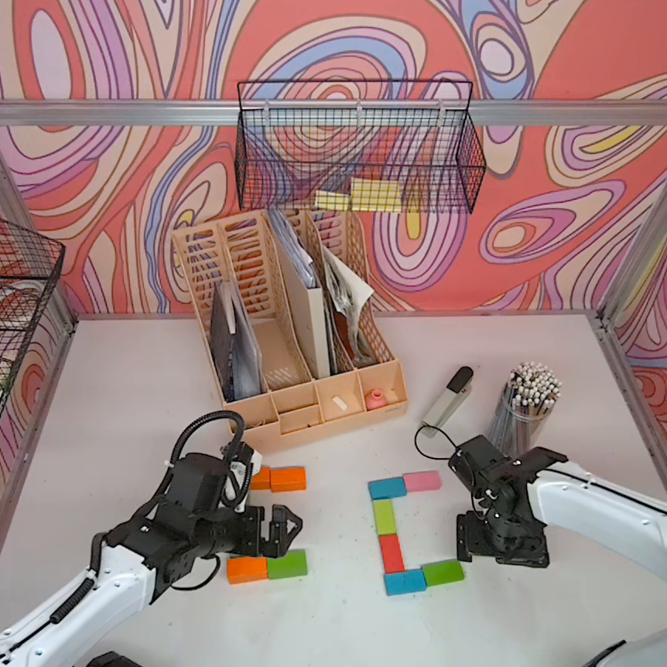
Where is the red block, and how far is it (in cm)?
(392, 554), 89.2 cm
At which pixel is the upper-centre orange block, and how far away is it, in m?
(294, 478), 0.971 m
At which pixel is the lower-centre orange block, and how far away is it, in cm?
(240, 571), 86.2 cm
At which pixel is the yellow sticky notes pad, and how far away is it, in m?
(352, 200), 0.867 m
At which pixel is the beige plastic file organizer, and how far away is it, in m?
(299, 351), 1.051 m
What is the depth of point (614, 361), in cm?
119.3
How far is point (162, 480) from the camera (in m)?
0.670
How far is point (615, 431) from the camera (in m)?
1.073
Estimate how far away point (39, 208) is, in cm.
106.0
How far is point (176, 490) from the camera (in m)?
0.655
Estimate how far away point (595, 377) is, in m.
1.165
